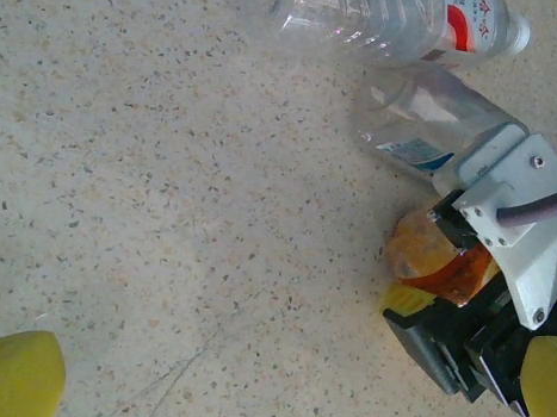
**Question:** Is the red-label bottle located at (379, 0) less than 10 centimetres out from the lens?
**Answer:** No.

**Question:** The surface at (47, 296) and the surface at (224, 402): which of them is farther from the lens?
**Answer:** The surface at (224, 402).

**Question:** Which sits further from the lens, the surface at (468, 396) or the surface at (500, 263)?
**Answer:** The surface at (468, 396).

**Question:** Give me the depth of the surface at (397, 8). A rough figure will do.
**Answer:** 25 centimetres.

